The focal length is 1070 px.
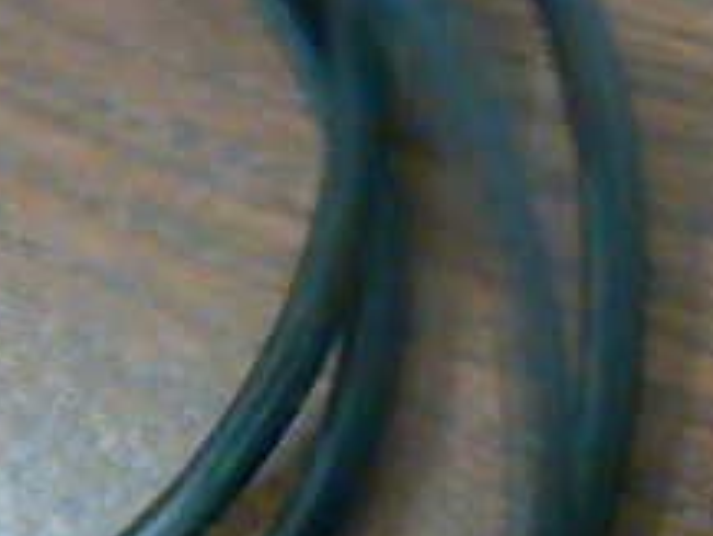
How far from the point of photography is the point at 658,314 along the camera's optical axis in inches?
3.86

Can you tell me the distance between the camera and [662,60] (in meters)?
0.102

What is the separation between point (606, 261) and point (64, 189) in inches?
2.45

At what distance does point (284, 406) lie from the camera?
0.106 metres

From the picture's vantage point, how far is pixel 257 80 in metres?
0.118

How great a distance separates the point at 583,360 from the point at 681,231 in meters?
0.015

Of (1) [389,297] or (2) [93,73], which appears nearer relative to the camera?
(1) [389,297]

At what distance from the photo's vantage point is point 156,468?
11.5cm

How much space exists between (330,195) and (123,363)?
0.104 feet

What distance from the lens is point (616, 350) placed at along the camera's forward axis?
97mm

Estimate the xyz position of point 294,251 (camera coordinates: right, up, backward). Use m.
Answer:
(-0.006, 0.001, -0.113)

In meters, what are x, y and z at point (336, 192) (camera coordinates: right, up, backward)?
(-0.002, 0.007, -0.105)

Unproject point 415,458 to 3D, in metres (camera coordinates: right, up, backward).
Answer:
(0.006, -0.019, -0.105)

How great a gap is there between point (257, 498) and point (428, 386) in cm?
2.2

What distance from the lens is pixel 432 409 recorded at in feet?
0.344

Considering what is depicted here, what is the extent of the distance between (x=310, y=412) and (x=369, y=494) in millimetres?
10

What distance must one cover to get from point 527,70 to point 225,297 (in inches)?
1.54

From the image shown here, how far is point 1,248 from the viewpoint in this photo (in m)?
0.127

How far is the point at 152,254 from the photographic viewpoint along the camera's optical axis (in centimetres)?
11.9
